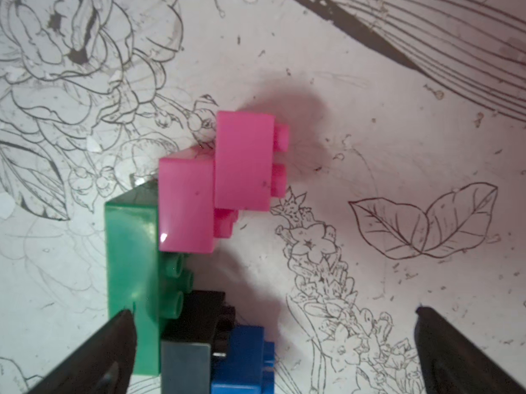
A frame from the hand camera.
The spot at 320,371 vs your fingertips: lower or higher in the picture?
lower
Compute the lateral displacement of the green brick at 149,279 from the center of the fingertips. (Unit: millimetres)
46 millimetres to the left
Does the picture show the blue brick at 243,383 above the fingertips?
no
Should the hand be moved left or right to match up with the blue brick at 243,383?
left
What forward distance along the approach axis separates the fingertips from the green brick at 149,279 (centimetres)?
1.3 centimetres
